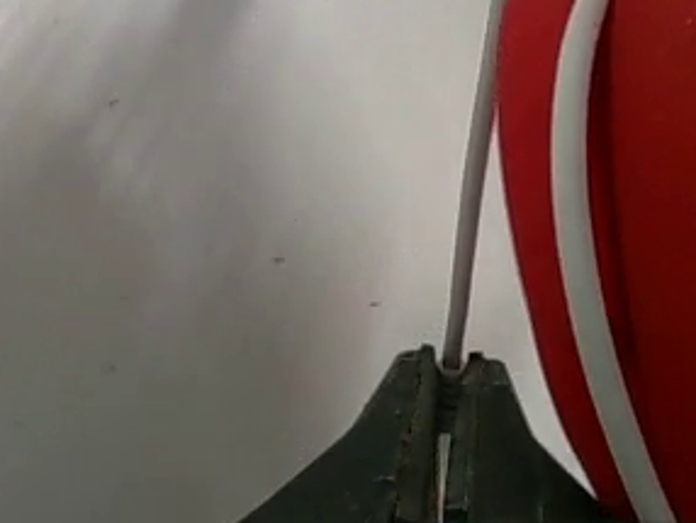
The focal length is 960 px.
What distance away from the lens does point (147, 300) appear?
14.0 cm

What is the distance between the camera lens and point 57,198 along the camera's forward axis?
0.424ft

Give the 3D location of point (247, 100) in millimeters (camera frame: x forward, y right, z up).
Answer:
(153, -15, 25)

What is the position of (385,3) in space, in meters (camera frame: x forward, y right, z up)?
(0.178, 0.007, 0.048)

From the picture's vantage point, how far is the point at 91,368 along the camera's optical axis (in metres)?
0.134

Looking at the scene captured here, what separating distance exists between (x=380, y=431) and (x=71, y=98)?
0.060m

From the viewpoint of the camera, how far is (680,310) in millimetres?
81

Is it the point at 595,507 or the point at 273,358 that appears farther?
the point at 273,358

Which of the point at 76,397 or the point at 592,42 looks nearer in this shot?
the point at 592,42

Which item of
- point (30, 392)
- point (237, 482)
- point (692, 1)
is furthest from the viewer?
point (237, 482)

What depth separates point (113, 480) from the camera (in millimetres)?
136

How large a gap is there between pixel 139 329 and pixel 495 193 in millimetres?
95

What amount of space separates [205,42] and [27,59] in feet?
0.094

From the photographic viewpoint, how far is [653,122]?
84 mm

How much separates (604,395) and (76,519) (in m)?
0.077

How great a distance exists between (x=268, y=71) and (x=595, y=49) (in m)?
0.073

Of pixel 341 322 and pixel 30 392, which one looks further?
pixel 341 322

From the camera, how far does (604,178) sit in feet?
0.298

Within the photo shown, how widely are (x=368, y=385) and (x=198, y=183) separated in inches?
2.05

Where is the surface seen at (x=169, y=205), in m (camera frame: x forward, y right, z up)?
(0.142, -0.025, 0.008)

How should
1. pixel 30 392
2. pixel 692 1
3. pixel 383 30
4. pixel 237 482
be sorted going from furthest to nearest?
pixel 383 30
pixel 237 482
pixel 30 392
pixel 692 1

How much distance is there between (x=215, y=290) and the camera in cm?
14.9

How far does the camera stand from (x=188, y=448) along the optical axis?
0.477 ft
